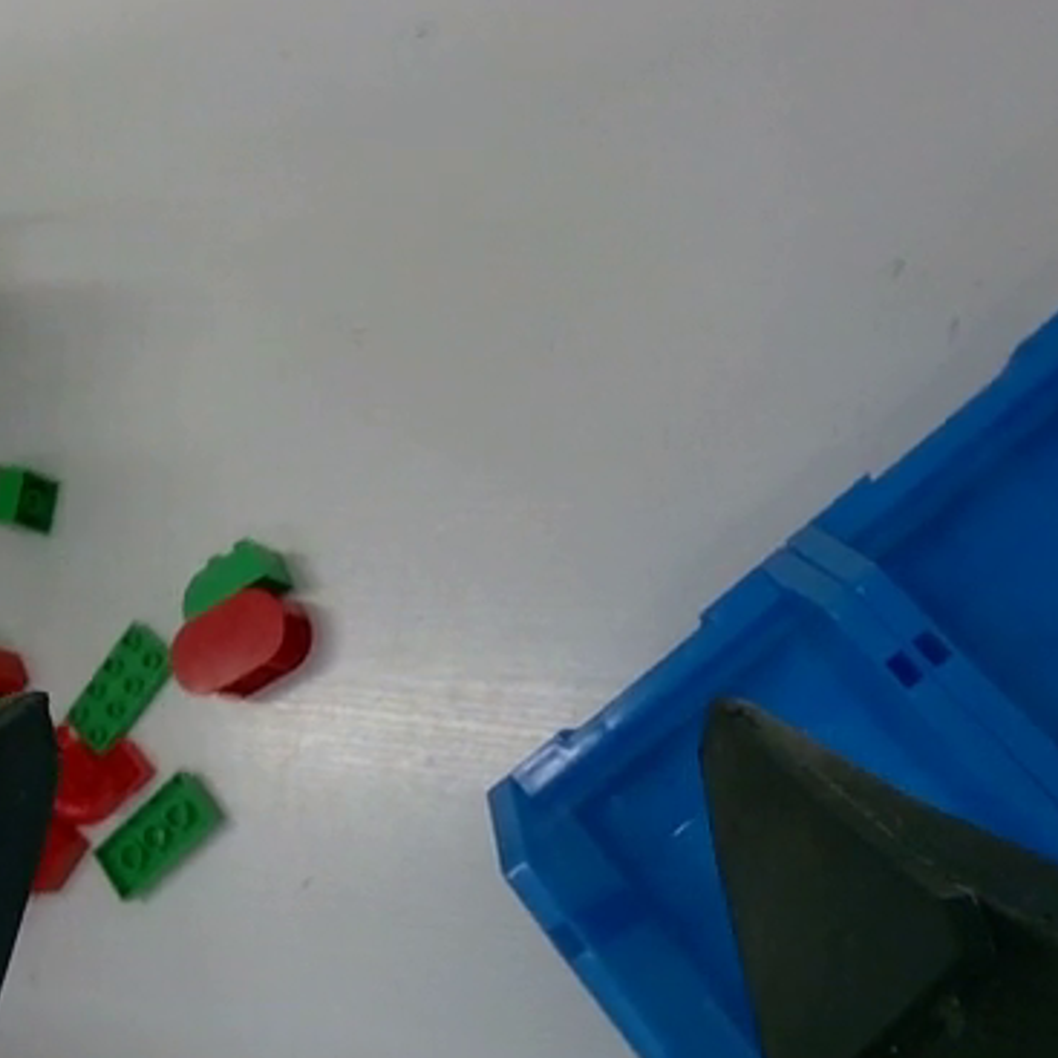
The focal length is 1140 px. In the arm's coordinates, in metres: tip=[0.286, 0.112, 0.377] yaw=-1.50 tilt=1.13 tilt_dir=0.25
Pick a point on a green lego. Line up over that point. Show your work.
Green lego: at (171, 825)
Where the gripper would land: (718, 809)
Offset right in the picture ~ -0.258 m
Offset up in the picture ~ -0.006 m
Picture right, in the arm's axes = (cos(yaw), sin(yaw)) = (cos(-1.50), sin(-1.50)) = (0.071, -0.997)
Picture up, in the arm's axes = (-sin(yaw), cos(yaw)) = (0.997, 0.071)
Move = offset right * picture right + offset up * picture up = -0.258 * (0.071, -0.997) + (-0.006) * (0.997, 0.071) = (-0.024, 0.257) m
Target = tip + move = (0.286, 0.112) + (-0.024, 0.257) = (0.262, 0.369) m
Length of the move = sqrt((-0.024)**2 + 0.257**2) = 0.258 m
Lined up already (within 0.02 m)? 0.258 >= 0.02, so no
